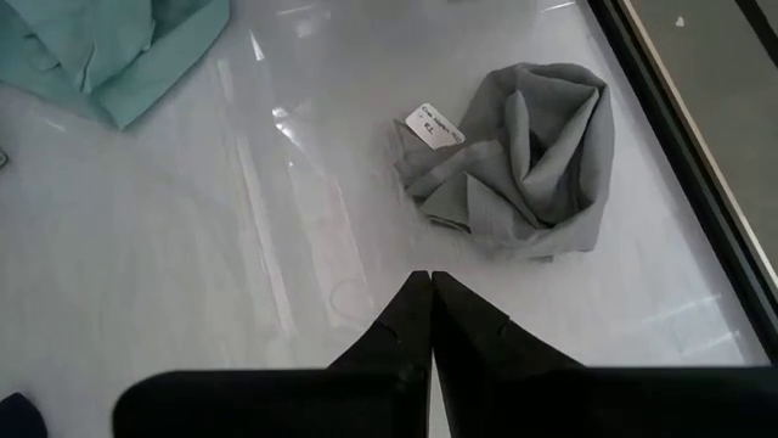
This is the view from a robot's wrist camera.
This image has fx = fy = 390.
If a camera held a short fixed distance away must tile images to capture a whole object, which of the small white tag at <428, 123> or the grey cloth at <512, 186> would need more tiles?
The grey cloth.

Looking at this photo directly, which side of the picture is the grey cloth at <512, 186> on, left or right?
Right.

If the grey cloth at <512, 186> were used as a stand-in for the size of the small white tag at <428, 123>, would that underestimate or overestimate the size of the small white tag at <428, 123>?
Overestimate.

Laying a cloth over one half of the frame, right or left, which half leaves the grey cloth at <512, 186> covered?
Right.

